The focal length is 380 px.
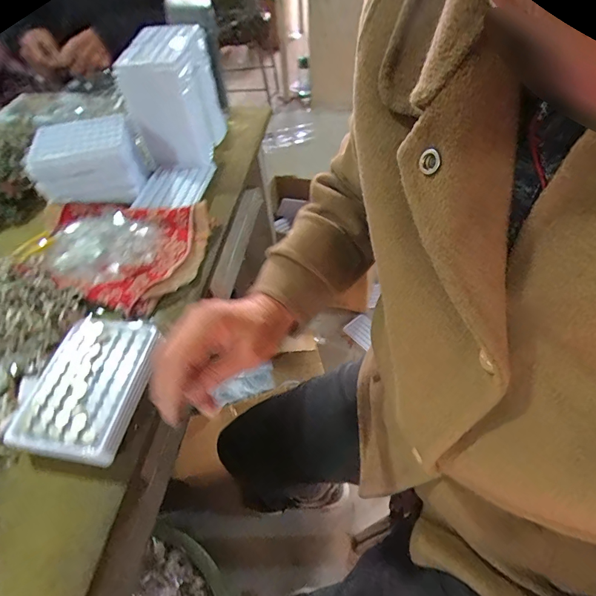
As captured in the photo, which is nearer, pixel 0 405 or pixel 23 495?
pixel 23 495

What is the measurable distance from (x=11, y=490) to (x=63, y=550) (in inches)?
2.99

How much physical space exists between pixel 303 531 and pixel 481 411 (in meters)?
0.863

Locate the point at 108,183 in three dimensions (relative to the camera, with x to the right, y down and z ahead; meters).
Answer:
(-0.264, -0.159, 0.529)

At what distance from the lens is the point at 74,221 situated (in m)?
0.513

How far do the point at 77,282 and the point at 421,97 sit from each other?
0.428 metres

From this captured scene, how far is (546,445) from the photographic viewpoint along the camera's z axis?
0.187m

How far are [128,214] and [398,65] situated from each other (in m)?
0.420

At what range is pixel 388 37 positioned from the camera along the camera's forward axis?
0.735 ft

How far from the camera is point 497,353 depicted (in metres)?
0.189

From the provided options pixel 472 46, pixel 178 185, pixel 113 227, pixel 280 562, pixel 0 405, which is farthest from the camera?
pixel 280 562

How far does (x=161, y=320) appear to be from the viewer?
0.436 m

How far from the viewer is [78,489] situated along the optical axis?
12.94 inches

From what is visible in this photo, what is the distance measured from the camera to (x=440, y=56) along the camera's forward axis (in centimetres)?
16.2

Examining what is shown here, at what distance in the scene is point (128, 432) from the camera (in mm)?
353

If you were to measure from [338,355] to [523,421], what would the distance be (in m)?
1.037

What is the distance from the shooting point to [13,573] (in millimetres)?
295

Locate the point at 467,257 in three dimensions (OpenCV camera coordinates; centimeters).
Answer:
(8.0, -1.9, 17.9)

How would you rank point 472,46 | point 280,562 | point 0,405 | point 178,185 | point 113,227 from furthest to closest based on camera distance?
point 280,562 > point 178,185 > point 113,227 > point 0,405 > point 472,46

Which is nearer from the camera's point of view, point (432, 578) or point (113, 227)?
point (432, 578)

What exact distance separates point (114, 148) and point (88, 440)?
37.8cm

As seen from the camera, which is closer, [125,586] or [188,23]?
[125,586]

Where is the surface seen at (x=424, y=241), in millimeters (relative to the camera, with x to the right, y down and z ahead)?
(62, -27, 185)
